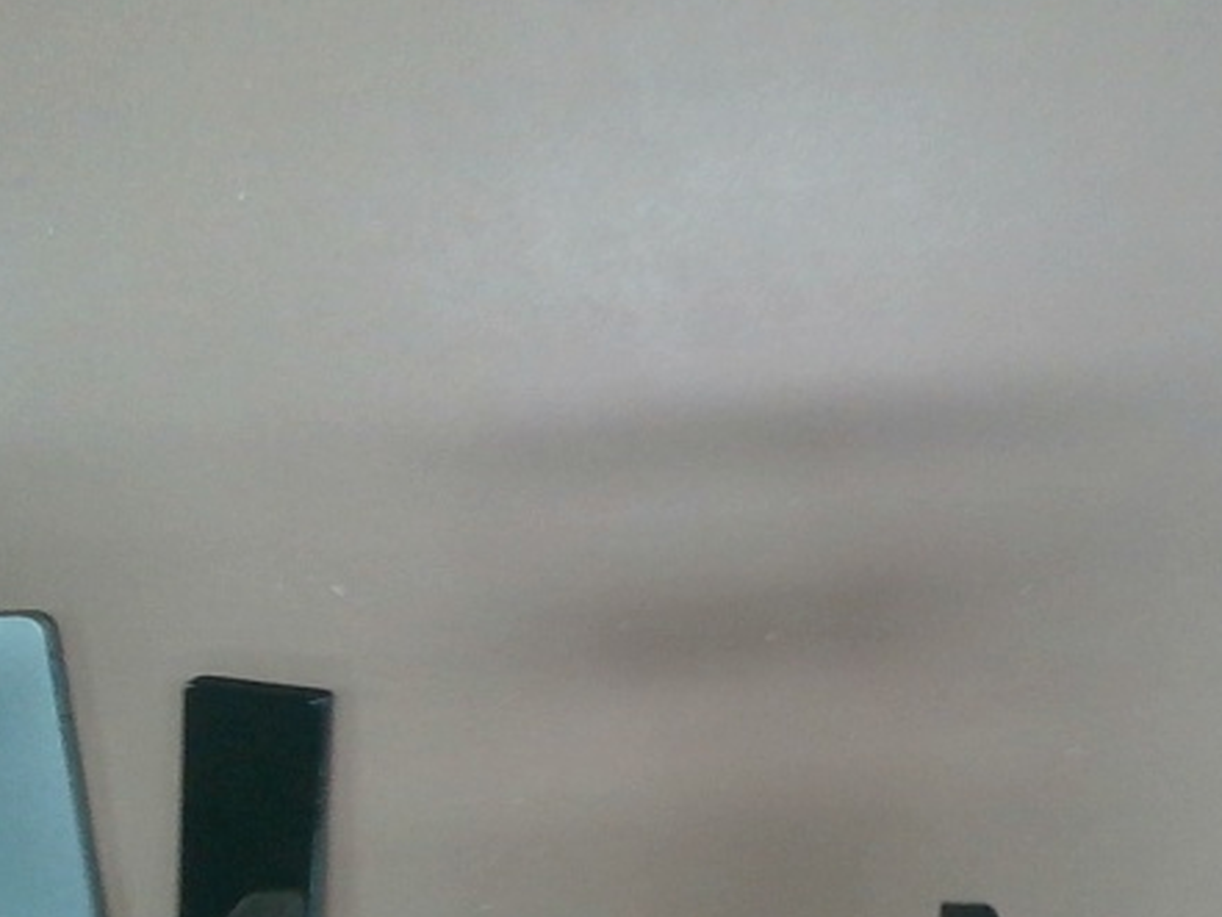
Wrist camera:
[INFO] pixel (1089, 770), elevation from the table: 0.0 centimeters
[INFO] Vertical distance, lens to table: 50.1 centimeters
